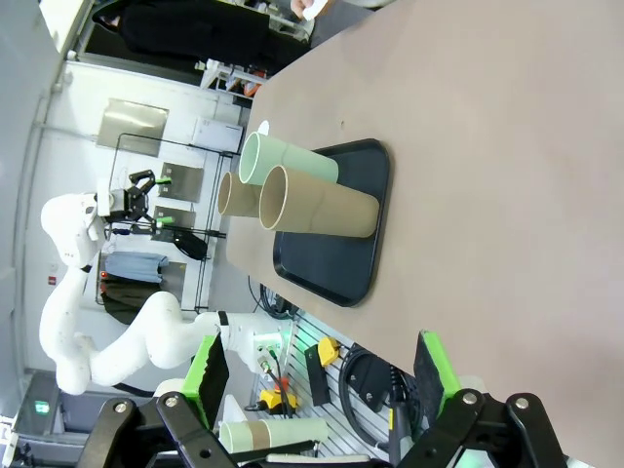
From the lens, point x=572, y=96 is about 26 cm away.
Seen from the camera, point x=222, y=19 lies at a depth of 187 cm.
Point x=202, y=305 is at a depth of 433 cm.
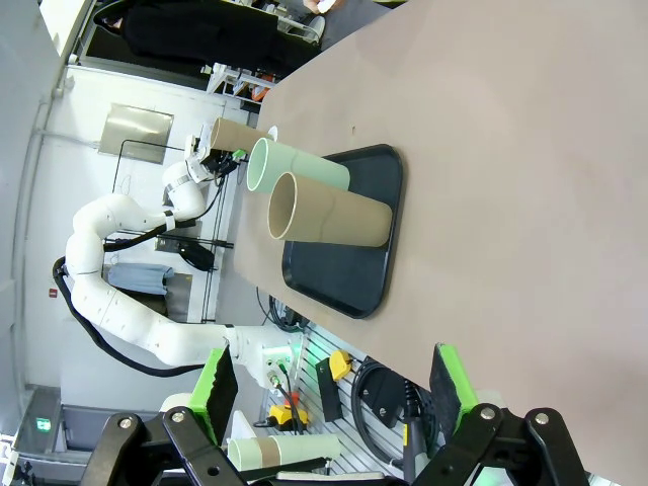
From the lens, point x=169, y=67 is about 361 cm away.
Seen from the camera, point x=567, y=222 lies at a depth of 29 cm.
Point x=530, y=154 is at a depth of 33 cm.
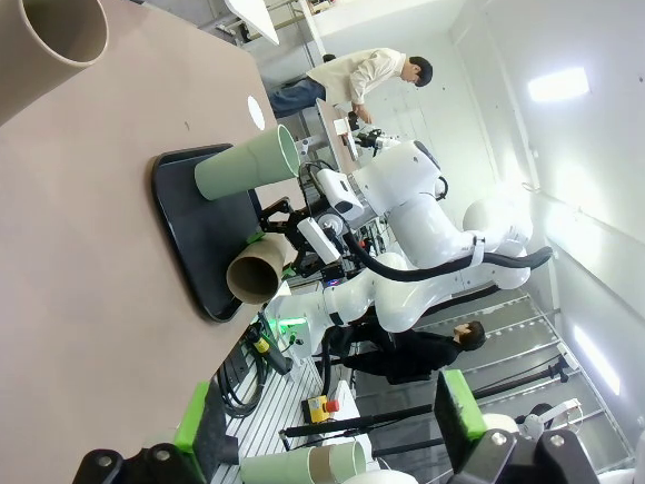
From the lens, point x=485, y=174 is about 490 cm away.
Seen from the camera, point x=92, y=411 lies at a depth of 31 cm.
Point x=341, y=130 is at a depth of 267 cm.
